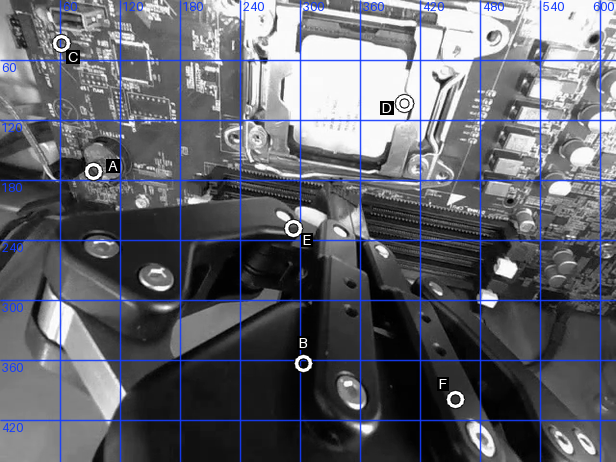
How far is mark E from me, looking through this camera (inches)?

About 4.4 in.

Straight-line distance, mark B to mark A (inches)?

About 6.7 in.

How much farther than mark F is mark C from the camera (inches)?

About 3.6 in.

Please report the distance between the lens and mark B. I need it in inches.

About 2.8 in.

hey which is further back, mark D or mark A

Mark A.

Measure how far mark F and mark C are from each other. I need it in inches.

About 7.7 in.

